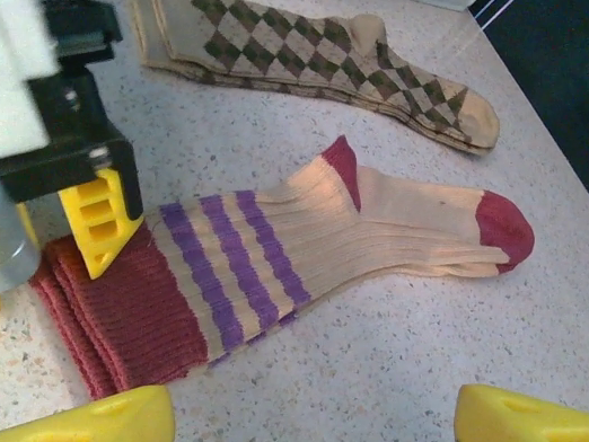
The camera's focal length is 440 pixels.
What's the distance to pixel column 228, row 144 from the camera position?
Approximately 27.4 centimeters.

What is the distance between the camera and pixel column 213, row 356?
Approximately 19.8 centimeters.

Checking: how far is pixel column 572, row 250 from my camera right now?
Approximately 42.0 centimeters.

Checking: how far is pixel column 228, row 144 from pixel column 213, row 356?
Approximately 13.2 centimeters.

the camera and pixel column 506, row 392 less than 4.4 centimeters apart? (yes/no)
No.

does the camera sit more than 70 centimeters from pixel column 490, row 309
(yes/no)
No.

